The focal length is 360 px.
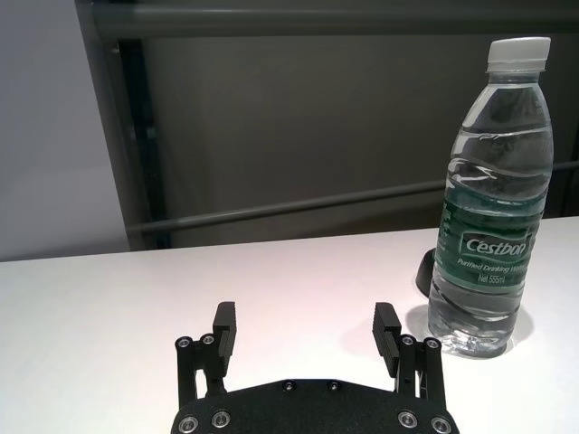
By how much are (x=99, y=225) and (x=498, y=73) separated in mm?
469

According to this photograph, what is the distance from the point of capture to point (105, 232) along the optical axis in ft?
1.563

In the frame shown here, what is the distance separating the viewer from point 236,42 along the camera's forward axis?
0.779 meters

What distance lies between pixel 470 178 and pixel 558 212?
1324 mm

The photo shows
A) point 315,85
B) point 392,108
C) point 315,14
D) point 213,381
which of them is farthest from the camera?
point 392,108

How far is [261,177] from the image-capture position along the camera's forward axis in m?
0.903

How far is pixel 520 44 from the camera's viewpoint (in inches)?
8.09

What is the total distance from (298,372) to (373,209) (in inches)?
32.58

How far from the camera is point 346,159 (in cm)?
95.0

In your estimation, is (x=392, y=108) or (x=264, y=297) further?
(x=392, y=108)

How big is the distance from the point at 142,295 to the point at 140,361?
100 millimetres

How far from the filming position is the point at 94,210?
1.517ft

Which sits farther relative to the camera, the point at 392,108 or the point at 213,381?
the point at 392,108

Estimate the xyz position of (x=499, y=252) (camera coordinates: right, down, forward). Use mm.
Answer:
(143, 24, 235)

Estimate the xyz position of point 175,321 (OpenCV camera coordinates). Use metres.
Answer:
(-0.103, 0.097, 0.328)

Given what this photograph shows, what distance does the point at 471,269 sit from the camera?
0.814 ft

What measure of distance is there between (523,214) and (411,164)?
32.48 inches

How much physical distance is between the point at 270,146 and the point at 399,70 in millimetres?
385

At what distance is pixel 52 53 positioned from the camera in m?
0.389

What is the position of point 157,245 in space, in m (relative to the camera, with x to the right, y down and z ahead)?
(-0.334, 0.075, 0.916)

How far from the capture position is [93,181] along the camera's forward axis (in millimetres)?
449

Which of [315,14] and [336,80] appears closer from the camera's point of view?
[315,14]

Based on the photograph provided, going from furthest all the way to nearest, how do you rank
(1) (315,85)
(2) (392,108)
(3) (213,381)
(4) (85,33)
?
(2) (392,108), (1) (315,85), (4) (85,33), (3) (213,381)
